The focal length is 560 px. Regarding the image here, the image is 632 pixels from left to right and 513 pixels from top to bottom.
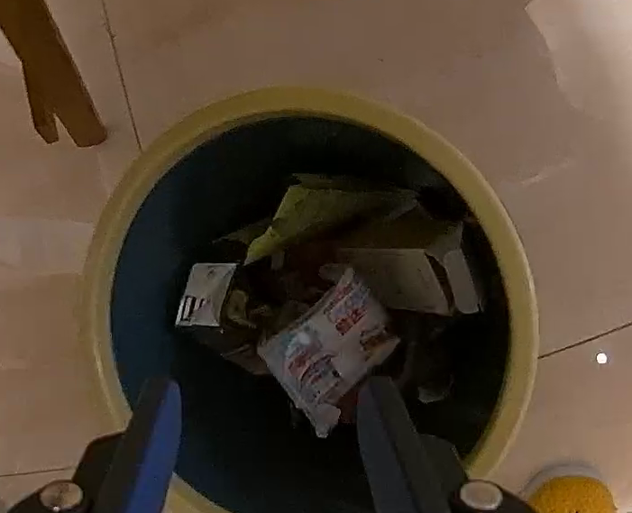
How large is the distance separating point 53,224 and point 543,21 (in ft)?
1.845

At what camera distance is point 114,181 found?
0.565 meters

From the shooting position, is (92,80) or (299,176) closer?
(299,176)

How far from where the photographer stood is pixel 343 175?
14.13 inches

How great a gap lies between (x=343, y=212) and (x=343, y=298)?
0.078m

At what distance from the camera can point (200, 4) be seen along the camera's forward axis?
1.722 ft

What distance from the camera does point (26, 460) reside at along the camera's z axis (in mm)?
629

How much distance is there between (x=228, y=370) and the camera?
15.09 inches

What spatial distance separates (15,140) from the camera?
0.611m

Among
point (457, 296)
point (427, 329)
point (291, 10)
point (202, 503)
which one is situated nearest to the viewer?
point (202, 503)

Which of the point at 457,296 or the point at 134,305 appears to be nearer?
the point at 134,305

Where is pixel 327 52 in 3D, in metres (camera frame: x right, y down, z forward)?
(0.013, -0.188, 0.488)

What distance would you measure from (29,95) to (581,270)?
477 millimetres

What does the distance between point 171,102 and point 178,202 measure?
27.9 centimetres

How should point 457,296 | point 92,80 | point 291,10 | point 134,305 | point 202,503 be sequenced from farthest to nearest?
point 92,80, point 291,10, point 457,296, point 134,305, point 202,503

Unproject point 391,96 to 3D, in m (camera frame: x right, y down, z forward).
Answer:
(0.068, -0.141, 0.471)

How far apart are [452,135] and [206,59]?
255 mm

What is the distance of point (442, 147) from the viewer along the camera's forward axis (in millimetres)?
228

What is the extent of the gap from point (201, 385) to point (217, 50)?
0.339m

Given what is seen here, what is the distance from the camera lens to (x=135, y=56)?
550 millimetres

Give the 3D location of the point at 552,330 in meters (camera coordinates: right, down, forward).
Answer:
(0.201, 0.062, 0.435)

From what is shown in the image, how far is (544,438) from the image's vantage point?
1.437 ft

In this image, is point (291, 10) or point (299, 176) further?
point (291, 10)
